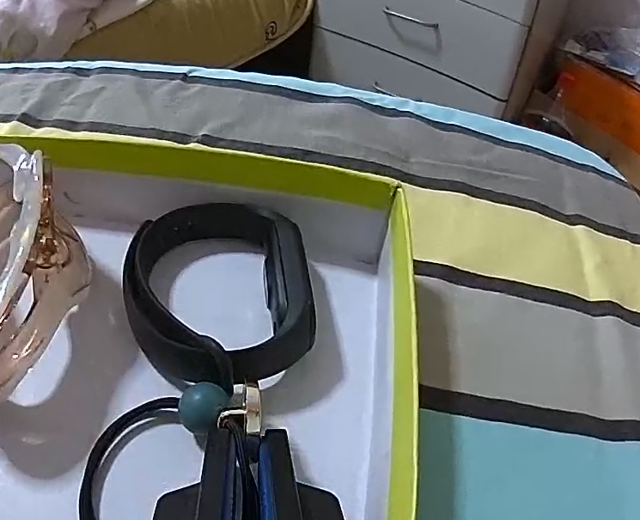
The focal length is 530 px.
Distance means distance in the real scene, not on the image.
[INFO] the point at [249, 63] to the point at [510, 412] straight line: 89.2 cm
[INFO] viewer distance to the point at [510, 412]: 14.9 cm
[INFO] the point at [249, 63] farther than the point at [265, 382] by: 77.9 cm
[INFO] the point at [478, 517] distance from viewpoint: 12.5 cm
